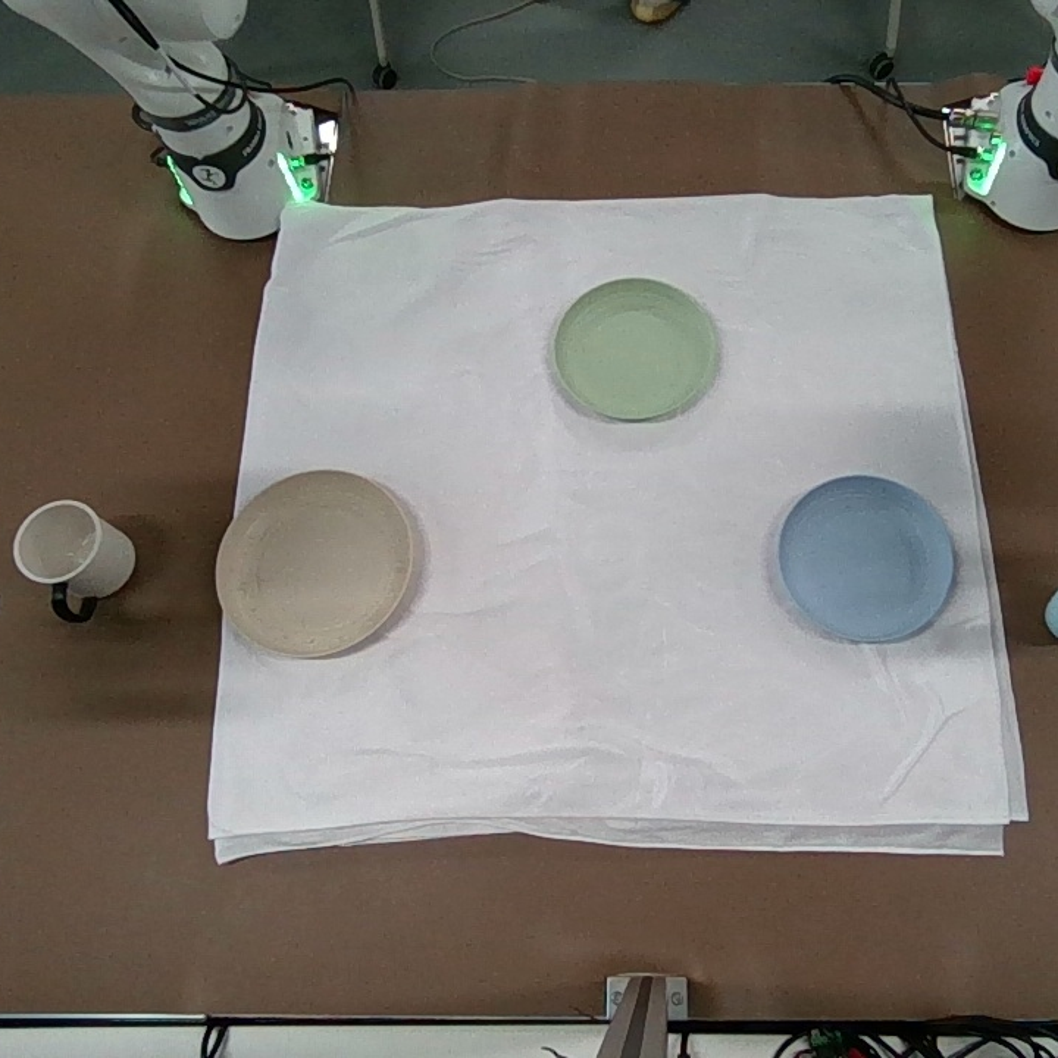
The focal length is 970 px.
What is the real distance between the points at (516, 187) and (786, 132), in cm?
38.0
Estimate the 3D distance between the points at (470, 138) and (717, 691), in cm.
84.1
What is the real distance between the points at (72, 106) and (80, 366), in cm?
43.3
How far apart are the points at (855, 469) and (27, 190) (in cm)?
118.2
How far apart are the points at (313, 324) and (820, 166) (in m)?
0.708
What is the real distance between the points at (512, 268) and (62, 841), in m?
0.832
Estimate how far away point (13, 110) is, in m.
1.380
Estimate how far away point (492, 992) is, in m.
0.969
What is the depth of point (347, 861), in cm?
101.6
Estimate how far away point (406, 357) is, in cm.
121.6
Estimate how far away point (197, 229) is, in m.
1.293
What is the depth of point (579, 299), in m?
1.224
